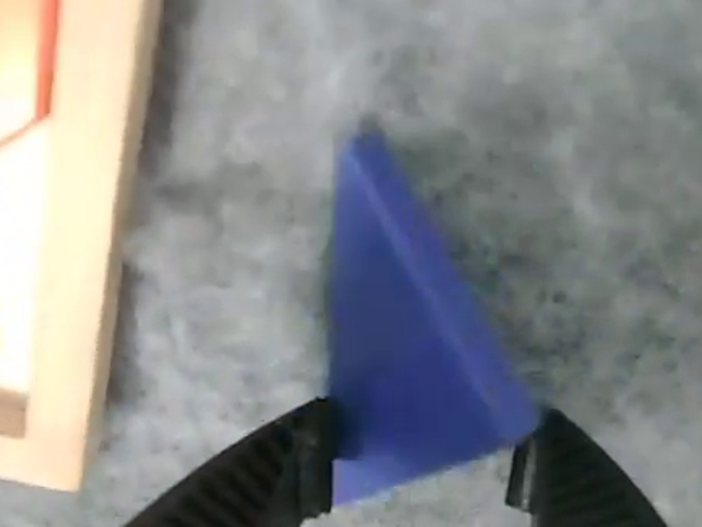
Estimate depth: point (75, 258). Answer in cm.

10.5 cm.

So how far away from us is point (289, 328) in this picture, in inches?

4.7 in.

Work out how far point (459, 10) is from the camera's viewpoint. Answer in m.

0.097 m.

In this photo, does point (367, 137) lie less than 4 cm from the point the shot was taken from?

No.

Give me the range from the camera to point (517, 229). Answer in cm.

11.0 cm.

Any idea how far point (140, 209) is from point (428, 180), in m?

0.043 m.

